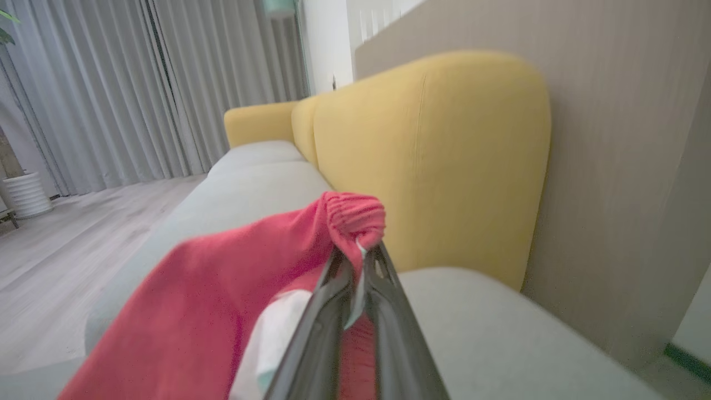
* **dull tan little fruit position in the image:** not in frame
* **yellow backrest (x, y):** x=434, y=156
